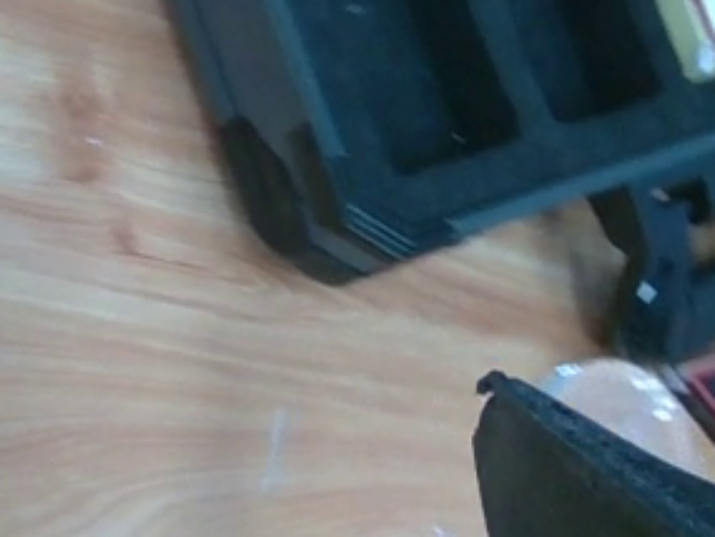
Please give distance of the spot at pixel (314, 377) from the spot at pixel (161, 405). Answer in cm. Write numbers in words.
Four centimetres
Not the pixel distance, the real one: how far is the spot at pixel (144, 169) from the spot at pixel (518, 437) (cm)? Write numbers in words.
Seventeen centimetres
please estimate depth for the spot at pixel (144, 169)
Answer in cm. Write numbers in words.
Twenty-eight centimetres
Camera-to-spot at pixel (279, 417) range (cm)? Write numbers in words.
Twenty-eight centimetres
How far from the camera would you say the spot at pixel (314, 377) is (cm)? Write numbers in words.
Twenty-nine centimetres
Which is at less depth: the spot at pixel (623, 385) or the spot at pixel (518, 437)?
The spot at pixel (518, 437)
Depth reading at the spot at pixel (161, 405) (cm)? Write numbers in words.
Twenty-seven centimetres
Please give distance of the spot at pixel (623, 385) from the spot at pixel (648, 317). Answer in cm. Write numbers in words.
Three centimetres
